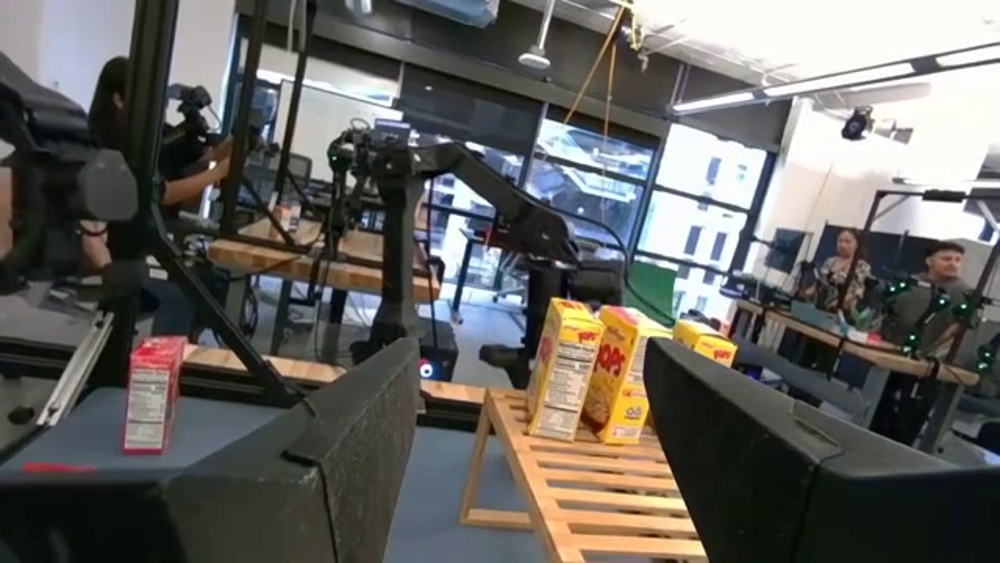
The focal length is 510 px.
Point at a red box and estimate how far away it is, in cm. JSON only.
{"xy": [158, 357], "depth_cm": 56.2}
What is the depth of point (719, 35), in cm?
403.6
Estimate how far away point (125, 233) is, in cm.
65.3
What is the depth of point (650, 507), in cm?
41.2
